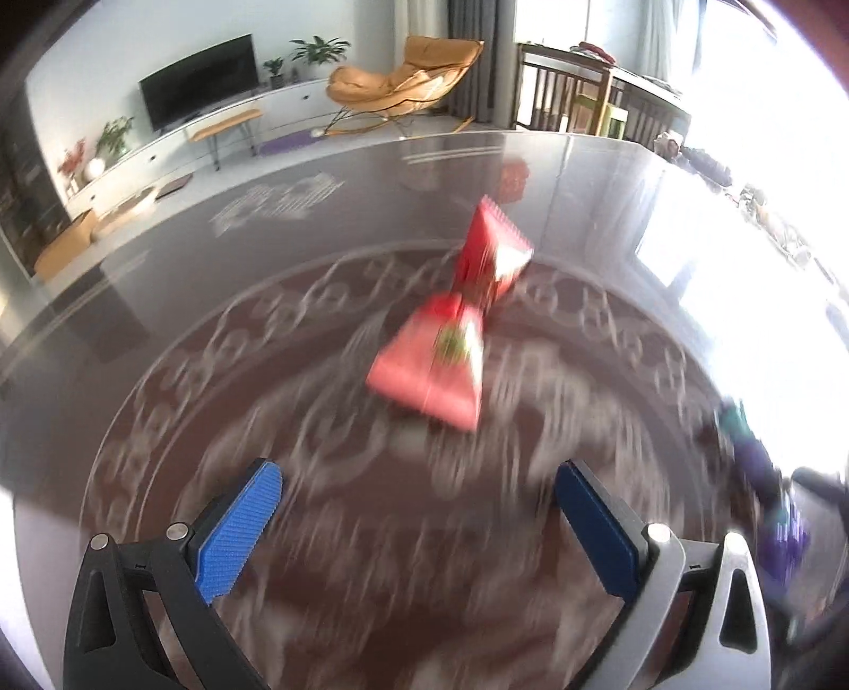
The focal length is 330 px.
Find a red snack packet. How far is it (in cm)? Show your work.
Location: (429, 370)
Edge pixels: (418, 409), (463, 302)
Span in pixels = sqrt((463 - 418)^2 + (409 - 302)^2) = 116 px
True span ≈ 4.8 cm
Depth = focal length * true span / span in pixels = 330 * 4.8 / 116 = 13.7 cm
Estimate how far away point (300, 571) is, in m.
0.098
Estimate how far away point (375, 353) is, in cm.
14.9
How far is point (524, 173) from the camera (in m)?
0.266
